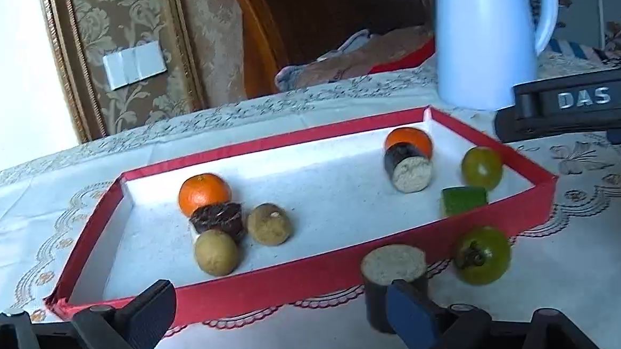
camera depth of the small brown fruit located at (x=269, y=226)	26.0 centimeters.
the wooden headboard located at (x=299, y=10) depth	138.3 centimeters.
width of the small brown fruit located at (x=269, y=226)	2.8 centimeters.
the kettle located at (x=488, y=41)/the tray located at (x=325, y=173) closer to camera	The tray.
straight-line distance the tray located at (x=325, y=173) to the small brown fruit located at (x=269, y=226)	11.2 centimeters.
